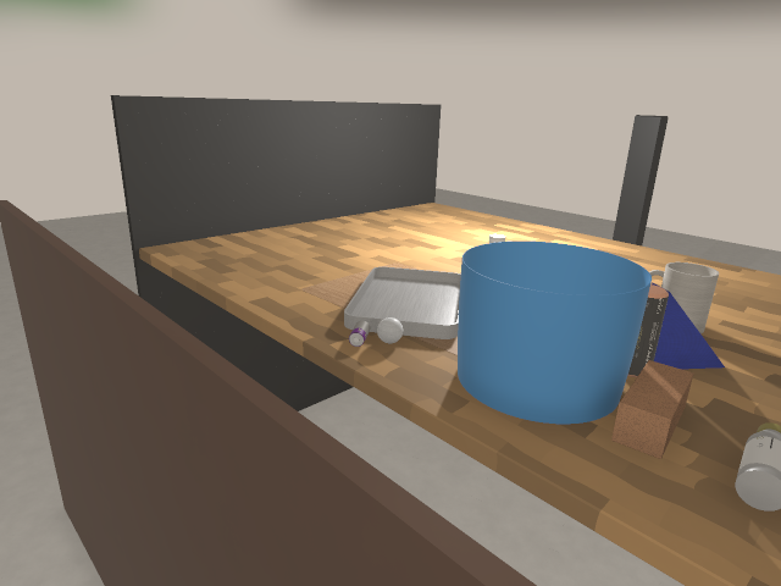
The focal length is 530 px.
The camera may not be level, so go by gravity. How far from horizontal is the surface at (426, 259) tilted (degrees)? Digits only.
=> 0
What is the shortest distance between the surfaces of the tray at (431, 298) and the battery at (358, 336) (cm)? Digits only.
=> 1.2
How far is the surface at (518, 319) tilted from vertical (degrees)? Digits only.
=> 1
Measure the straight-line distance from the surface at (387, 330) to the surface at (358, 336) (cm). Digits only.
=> 4.8
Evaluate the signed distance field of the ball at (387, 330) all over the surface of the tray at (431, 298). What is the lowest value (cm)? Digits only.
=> 1.0
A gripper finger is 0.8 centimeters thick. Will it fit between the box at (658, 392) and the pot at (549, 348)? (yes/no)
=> Yes
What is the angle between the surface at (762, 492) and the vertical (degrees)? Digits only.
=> 0
